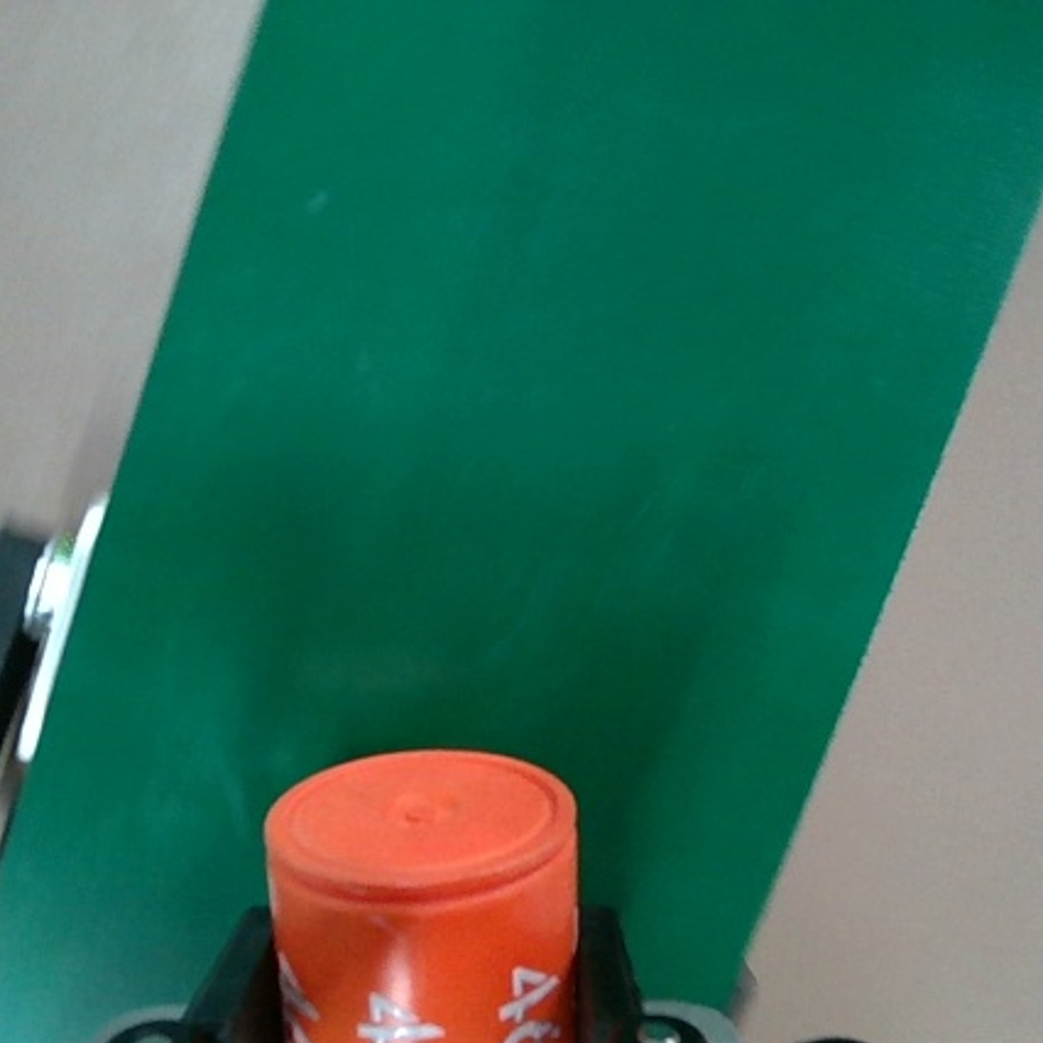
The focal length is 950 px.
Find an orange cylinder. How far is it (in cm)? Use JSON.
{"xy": [422, 867], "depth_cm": 12.0}
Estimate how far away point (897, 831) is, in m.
0.29
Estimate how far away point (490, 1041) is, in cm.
12.3
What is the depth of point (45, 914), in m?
0.17
